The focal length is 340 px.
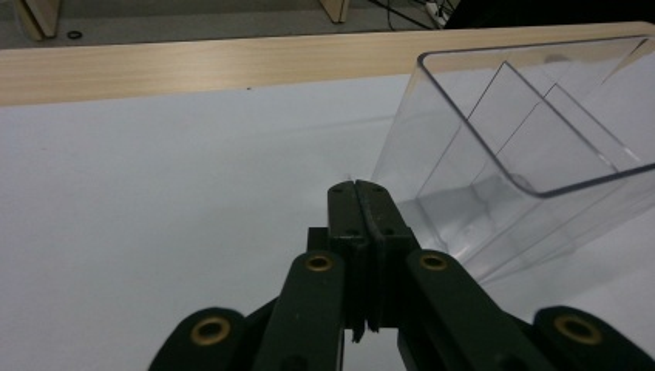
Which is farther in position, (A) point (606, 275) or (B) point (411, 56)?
(B) point (411, 56)

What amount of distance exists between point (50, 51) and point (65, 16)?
151.8 cm

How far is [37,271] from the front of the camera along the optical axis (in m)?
0.149

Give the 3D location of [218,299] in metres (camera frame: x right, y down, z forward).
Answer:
(-0.049, 0.053, 0.154)

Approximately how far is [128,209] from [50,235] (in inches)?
1.37

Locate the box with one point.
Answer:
(524, 155)

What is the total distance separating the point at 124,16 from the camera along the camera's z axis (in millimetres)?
1435

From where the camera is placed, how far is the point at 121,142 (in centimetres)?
19.8

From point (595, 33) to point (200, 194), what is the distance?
21.33 inches

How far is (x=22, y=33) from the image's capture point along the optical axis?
126.2cm

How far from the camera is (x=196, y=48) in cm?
29.8

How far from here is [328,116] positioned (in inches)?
9.45

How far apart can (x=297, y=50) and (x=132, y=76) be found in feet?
0.476

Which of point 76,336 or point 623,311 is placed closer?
point 76,336

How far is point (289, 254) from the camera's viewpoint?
17.3 centimetres

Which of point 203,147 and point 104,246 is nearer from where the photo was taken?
point 104,246

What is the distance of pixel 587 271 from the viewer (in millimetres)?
194

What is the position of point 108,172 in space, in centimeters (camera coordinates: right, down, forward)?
(-12.1, -0.7, 18.5)
